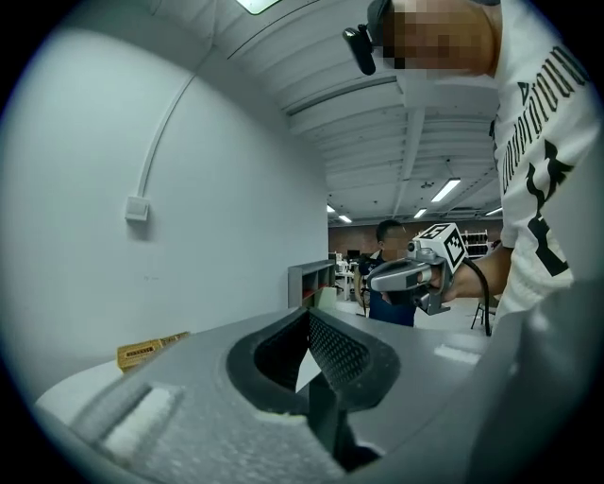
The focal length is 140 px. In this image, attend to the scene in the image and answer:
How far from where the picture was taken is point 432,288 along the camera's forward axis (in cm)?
19.9

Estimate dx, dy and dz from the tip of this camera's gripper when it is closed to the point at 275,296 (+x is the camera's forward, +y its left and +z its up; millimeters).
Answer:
(985, 239, -403)

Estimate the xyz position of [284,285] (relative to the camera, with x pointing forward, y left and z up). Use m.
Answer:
(1.209, 0.167, -0.395)

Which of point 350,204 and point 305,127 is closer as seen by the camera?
point 305,127

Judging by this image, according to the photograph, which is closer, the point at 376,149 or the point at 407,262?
the point at 407,262

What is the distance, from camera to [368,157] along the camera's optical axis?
80.30 inches

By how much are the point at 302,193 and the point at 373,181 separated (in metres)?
2.199

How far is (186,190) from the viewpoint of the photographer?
0.554 m

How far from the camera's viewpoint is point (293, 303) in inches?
47.46

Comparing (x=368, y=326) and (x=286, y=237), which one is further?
(x=286, y=237)

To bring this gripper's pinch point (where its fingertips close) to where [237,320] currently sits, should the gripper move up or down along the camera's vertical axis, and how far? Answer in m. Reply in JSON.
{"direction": "down", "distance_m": 0.452}

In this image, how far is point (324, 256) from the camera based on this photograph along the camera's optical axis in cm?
200.2

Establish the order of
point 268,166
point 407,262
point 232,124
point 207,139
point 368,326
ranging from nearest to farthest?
point 368,326 < point 407,262 < point 207,139 < point 232,124 < point 268,166

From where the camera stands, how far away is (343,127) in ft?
4.788

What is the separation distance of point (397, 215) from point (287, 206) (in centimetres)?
530.1

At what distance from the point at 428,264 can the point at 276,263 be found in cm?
104.0

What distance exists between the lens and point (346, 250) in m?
5.309

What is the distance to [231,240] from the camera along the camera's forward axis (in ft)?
2.585

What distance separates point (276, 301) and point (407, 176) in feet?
9.247

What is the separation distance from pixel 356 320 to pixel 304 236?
4.790 feet

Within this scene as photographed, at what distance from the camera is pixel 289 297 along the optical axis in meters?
1.225

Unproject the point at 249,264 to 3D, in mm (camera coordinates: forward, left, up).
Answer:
(896, 355, -160)

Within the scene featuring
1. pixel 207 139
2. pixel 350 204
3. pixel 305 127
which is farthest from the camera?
pixel 350 204

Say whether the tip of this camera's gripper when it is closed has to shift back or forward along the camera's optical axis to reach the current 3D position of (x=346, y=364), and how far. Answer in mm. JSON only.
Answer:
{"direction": "back", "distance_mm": 53}

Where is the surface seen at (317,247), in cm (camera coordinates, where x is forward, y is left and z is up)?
(182.4, -17.9, -9.5)

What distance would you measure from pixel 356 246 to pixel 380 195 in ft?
7.226

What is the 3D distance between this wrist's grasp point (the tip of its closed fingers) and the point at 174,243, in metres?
0.714
